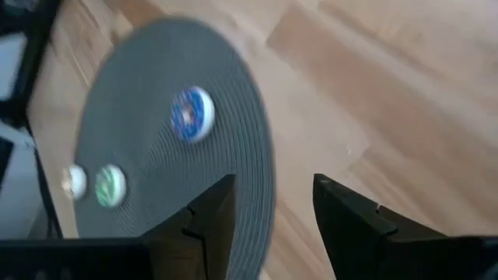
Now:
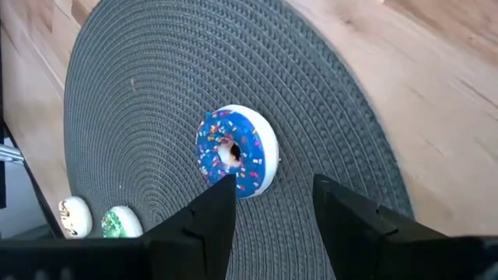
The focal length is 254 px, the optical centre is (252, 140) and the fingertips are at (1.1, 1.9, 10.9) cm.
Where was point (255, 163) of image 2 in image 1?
[199, 117]
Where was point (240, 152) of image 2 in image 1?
[193, 113]
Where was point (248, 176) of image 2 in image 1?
[194, 125]
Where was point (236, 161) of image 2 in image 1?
[191, 119]
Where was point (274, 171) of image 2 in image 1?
[211, 123]
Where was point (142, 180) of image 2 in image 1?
[133, 145]
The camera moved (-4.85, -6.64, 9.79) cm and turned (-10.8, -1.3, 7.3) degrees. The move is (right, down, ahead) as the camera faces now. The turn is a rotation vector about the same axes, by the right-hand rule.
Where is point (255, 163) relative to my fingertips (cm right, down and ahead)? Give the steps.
In image 1: (199, 117)
Lens distortion: small
Without the rotation = (199, 117) rotated by (10.8, 1.3, -7.3) degrees = (198, 75)
Shift in y = 75 - 163 = -88 px
Pixels from centre = 75 - 140 = -65 px
Depth = (focal length * move down - pixels from centre * move ahead) / shift = (254 * (-6.64) - (-65) * 9.79) / (-88) = (-1686.56 - (-636.35)) / (-88) = -1050.21 / (-88) = 11.9 cm
Right of the camera = (x - centre x) * depth / focal length = (255 - 252) * 11.9 / 254 = 0.1 cm
Down from the camera = (y - centre y) * depth / focal length = (163 - 140) * 11.9 / 254 = 1.1 cm
Offset = (right, down, depth) - fingertips = (0.1, 1.1, 11.9) - (1.1, 1.9, 10.9) = (-1.0, -0.8, 1.0) cm
Between the fingers? maybe
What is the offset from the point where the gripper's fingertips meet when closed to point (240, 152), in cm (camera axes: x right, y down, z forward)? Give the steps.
In image 1: (193, 113)
Lens distortion: small
Without the rotation = (193, 113) rotated by (10.8, 1.3, -7.3) degrees = (191, 71)
Shift in y = 71 - 152 = -81 px
Pixels from centre = 71 - 140 = -69 px
Depth = (focal length * move down - pixels from centre * move ahead) / shift = (254 * (-6.64) - (-69) * 9.79) / (-81) = (-1686.56 - (-675.51)) / (-81) = -1011.05 / (-81) = 12.5 cm
Right of the camera = (x - centre x) * depth / focal length = (240 - 252) * 12.5 / 254 = -0.6 cm
Down from the camera = (y - centre y) * depth / focal length = (152 - 140) * 12.5 / 254 = 0.6 cm
Offset = (right, down, depth) - fingertips = (-0.6, 0.6, 12.5) - (1.1, 1.9, 10.9) = (-1.7, -1.3, 1.6) cm
Between the fingers? no
